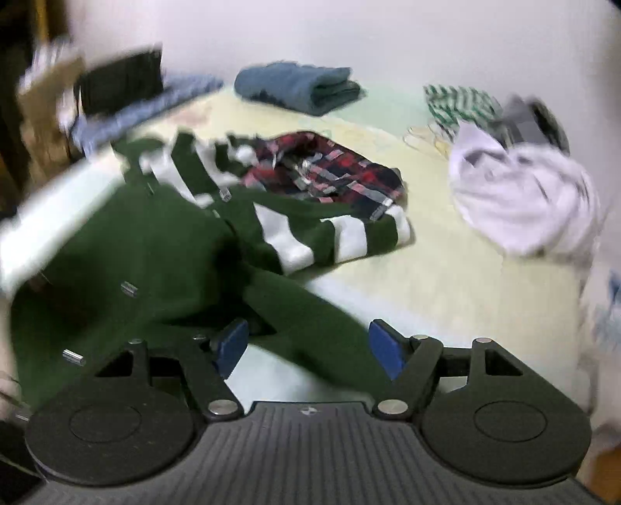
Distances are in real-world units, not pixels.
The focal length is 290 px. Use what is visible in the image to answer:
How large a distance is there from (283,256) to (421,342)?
15.7 cm

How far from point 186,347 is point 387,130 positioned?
1.515ft

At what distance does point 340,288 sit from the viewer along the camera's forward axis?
235 mm

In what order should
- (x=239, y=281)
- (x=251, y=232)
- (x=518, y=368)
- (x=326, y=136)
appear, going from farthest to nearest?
(x=326, y=136) → (x=251, y=232) → (x=239, y=281) → (x=518, y=368)

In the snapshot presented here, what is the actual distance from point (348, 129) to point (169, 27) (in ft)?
2.819

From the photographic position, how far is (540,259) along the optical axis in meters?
0.243

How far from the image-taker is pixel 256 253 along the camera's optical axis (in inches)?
8.82

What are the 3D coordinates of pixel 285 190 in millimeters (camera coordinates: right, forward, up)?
(-25, 305, 71)

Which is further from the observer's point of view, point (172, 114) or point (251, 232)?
point (172, 114)

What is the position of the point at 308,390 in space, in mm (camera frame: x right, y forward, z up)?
(0, 182, -91)

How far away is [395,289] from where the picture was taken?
0.234 m

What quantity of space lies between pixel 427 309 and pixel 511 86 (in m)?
0.492

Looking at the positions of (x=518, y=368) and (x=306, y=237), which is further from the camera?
(x=306, y=237)

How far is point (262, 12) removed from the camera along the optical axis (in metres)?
0.544

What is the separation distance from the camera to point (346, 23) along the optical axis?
0.478 meters

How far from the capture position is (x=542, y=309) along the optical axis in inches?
8.24

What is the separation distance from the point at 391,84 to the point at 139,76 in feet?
1.998

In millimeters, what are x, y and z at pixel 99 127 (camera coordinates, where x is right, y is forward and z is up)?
(-519, 525, 319)

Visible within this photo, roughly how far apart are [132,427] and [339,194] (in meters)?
0.286

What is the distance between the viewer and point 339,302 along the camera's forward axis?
227mm

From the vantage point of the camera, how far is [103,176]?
0.362m

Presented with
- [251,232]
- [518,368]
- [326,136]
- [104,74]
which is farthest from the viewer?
[104,74]

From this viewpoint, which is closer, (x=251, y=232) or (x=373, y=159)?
(x=251, y=232)
